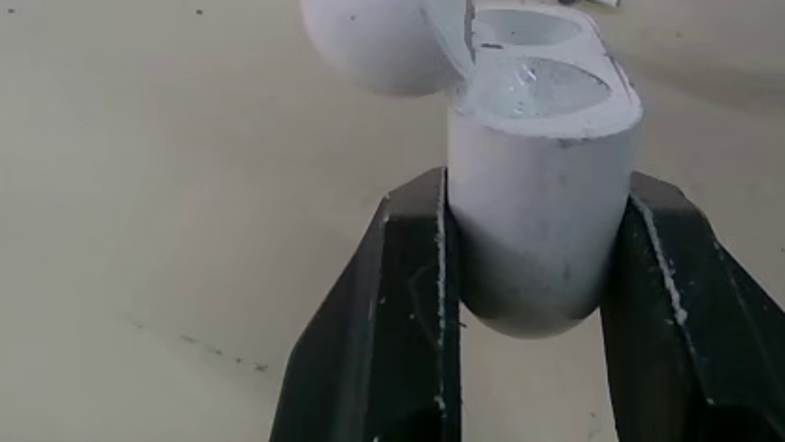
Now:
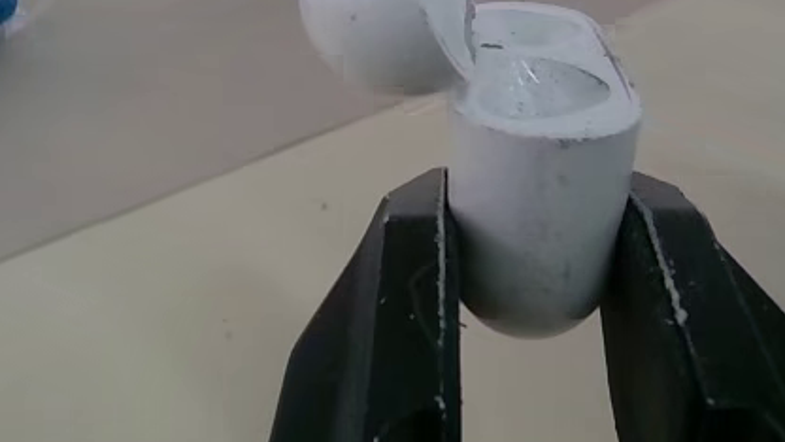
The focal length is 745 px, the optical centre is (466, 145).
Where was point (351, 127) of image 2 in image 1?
out of view
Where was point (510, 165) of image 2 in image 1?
moved
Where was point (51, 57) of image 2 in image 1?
out of view
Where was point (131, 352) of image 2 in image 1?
out of view
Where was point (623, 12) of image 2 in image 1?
out of view
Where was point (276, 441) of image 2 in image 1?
on the gripper
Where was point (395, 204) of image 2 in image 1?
on the gripper
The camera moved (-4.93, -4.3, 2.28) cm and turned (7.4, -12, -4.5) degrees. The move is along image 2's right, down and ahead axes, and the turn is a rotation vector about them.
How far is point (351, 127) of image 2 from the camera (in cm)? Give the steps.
Match in image 1: out of view, so can't triangulate
Estimated depth ~ 31.6 cm
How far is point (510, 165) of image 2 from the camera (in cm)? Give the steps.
Match in image 1: it moved, so can't triangulate
Estimated depth ~ 7.2 cm
